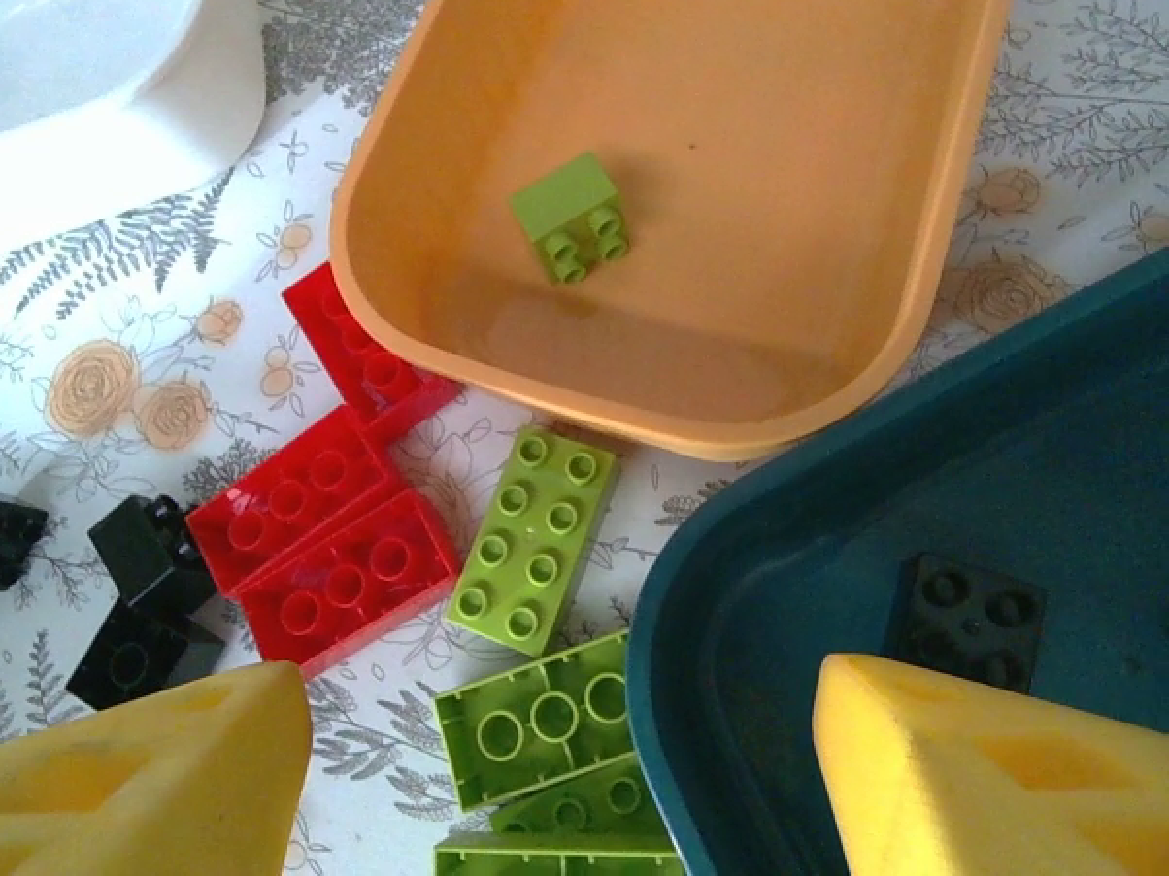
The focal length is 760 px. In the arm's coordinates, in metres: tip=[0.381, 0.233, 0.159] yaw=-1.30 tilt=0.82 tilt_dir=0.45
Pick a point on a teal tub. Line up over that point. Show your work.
Teal tub: at (781, 587)
Spot straight below the gripper: (626, 698)
Offset right in the picture: about 0.041 m
Offset up in the picture: about 0.030 m
Picture right, in the arm's axes = (cos(yaw), sin(yaw)) = (cos(-1.30), sin(-1.30)) = (0.267, -0.964)
Picture up, in the arm's axes = (-sin(yaw), cos(yaw)) = (0.964, 0.267)
Move = offset right * picture right + offset up * picture up = 0.041 * (0.267, -0.964) + 0.030 * (0.964, 0.267) = (0.040, -0.032) m
Target = tip + move = (0.381, 0.233) + (0.040, -0.032) = (0.421, 0.201) m
Distance to move = sqrt(0.040^2 + (-0.032)^2) = 0.051 m
Lined up before the move (within 0.02 m)? 0.051 >= 0.02, so no
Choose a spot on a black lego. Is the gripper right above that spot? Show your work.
Black lego: at (969, 620)
Spot straight below the gripper: (626, 698)
Offset right in the picture: about 0.085 m
Offset up in the picture: about 0.018 m
Picture right, in the arm's axes = (cos(yaw), sin(yaw)) = (cos(-1.30), sin(-1.30)) = (0.267, -0.964)
Picture up, in the arm's axes = (-sin(yaw), cos(yaw)) = (0.964, 0.267)
Move = offset right * picture right + offset up * picture up = 0.085 * (0.267, -0.964) + 0.018 * (0.964, 0.267) = (0.040, -0.077) m
Target = tip + move = (0.381, 0.233) + (0.040, -0.077) = (0.421, 0.156) m
Distance to move = sqrt(0.040^2 + (-0.077)^2) = 0.087 m
Lined up (within 0.02 m)? 0.087 >= 0.02, so no
